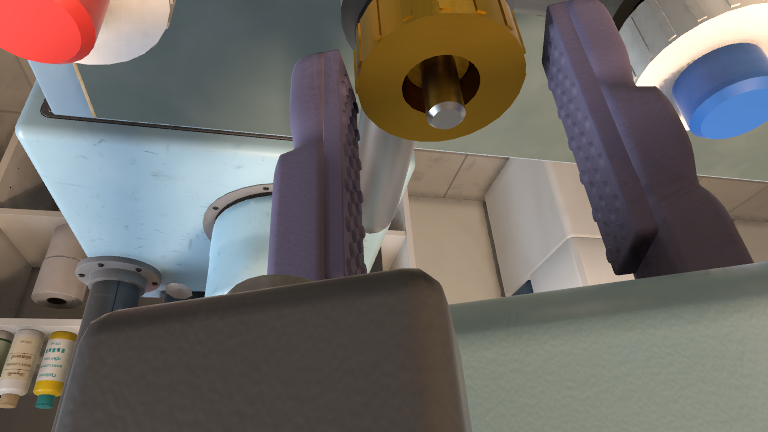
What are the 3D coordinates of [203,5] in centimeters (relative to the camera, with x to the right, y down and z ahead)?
(-8.0, -9.3, 21.8)

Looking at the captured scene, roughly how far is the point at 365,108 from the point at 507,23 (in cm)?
3.4

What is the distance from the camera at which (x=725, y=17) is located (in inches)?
4.61

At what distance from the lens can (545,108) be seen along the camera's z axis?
0.287 meters

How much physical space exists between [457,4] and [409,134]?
3.4 centimetres

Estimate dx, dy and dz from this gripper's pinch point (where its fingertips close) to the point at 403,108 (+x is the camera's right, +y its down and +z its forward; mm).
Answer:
(12, 8, -3)

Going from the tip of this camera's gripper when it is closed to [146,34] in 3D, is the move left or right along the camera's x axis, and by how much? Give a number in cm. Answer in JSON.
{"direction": "left", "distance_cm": 4.6}

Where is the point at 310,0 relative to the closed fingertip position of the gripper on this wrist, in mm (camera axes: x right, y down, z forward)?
(-25, -63, 106)

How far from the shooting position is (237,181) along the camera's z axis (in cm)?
44.3

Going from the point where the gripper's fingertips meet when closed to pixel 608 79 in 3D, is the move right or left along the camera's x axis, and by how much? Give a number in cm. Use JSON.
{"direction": "right", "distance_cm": 4.8}

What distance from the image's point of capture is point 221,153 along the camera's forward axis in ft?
1.350

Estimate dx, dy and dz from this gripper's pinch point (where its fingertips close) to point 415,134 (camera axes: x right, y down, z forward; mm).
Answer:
(15, 13, 5)

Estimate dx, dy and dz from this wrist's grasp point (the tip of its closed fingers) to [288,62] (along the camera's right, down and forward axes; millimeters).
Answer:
(-40, -44, 134)

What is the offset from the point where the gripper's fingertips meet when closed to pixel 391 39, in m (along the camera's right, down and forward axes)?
(0.009, -0.001, -0.019)

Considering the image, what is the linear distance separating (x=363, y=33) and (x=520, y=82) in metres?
0.035

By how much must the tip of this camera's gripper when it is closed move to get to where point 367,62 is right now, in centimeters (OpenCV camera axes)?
(0.4, 0.2, -1.4)

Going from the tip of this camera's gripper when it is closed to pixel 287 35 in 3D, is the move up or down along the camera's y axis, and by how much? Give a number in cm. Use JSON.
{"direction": "up", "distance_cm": 5.3}

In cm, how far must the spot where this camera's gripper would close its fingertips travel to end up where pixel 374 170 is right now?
6.4

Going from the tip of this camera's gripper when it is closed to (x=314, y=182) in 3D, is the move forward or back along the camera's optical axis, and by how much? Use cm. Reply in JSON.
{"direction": "back", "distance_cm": 2.6}

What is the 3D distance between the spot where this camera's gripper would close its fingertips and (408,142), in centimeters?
5.6
